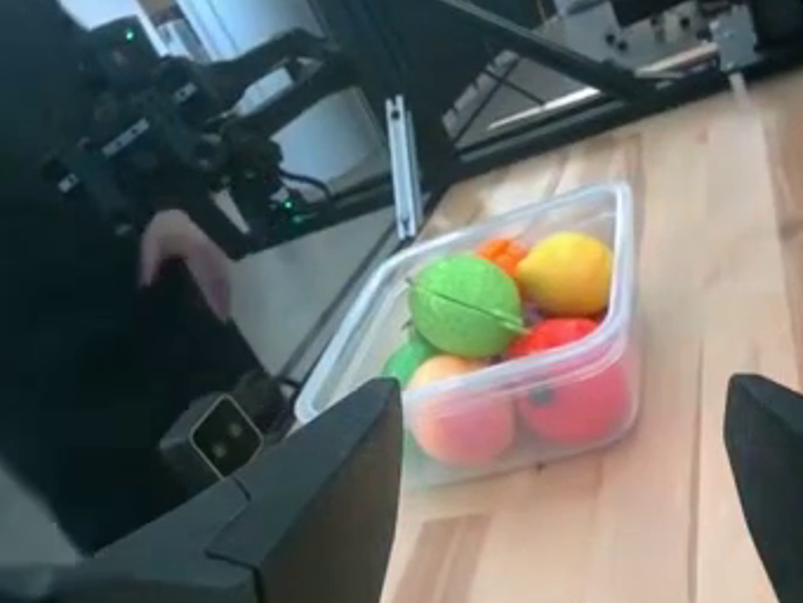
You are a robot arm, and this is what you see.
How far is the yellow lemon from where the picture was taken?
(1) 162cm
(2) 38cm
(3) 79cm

2

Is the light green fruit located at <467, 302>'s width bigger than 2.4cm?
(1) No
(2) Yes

2

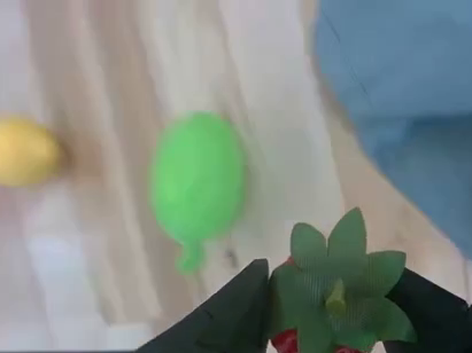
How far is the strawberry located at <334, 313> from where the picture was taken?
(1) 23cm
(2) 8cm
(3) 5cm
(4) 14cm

2

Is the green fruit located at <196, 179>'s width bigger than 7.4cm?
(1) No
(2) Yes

1

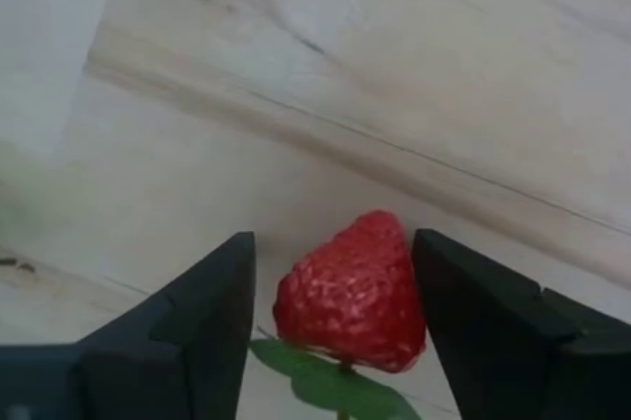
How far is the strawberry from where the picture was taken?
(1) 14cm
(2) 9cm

2

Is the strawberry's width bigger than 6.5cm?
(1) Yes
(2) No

2

